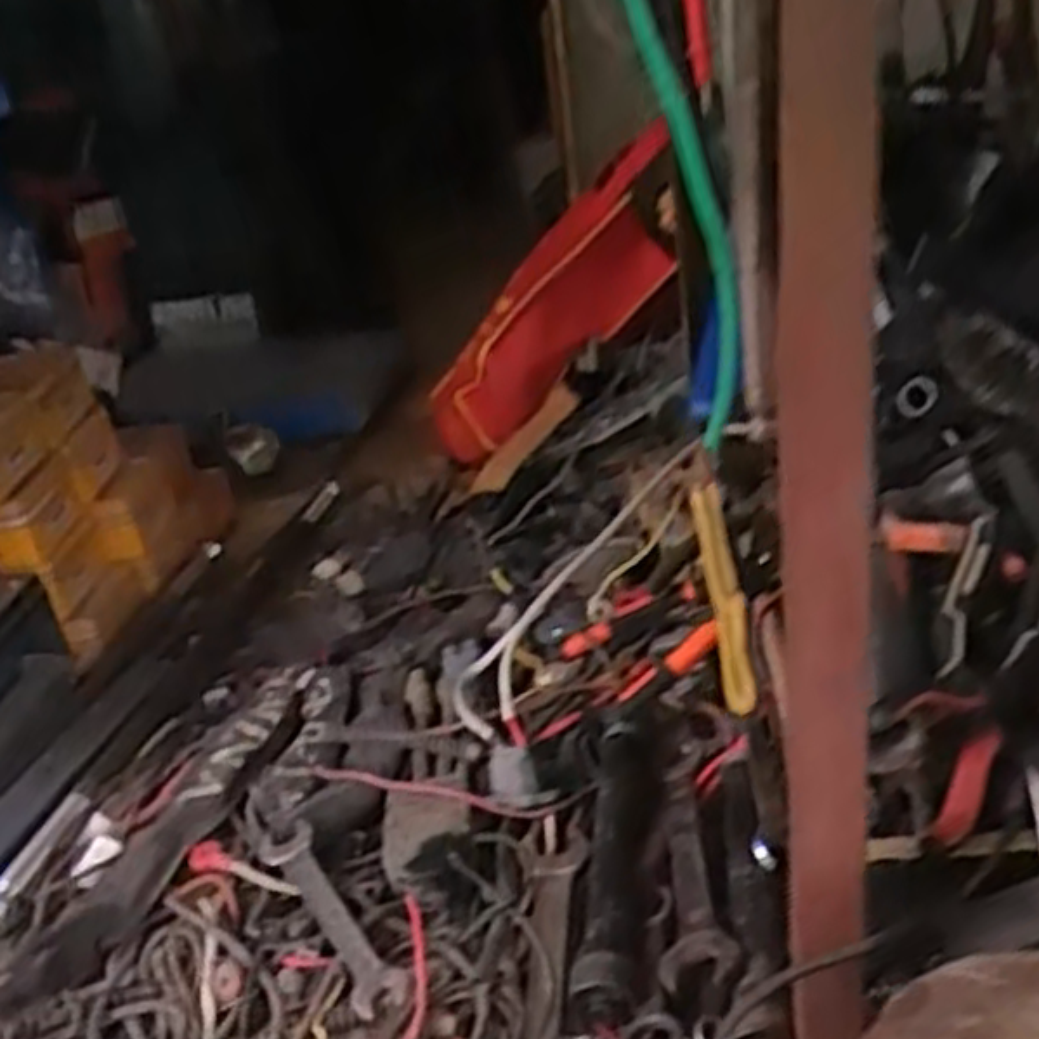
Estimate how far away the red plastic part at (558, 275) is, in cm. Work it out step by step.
Endpoints: (666, 180), (435, 427)
Physical size ≈ 32.5 cm
Apparent size = √((666 − 435)² + (427 − 180)²) = 338 px
Focal length ≈ 1170 px
Depth = focal length × physical size ÷ apparent size = 1170 × 32.5 ÷ 338 = 112.5 cm
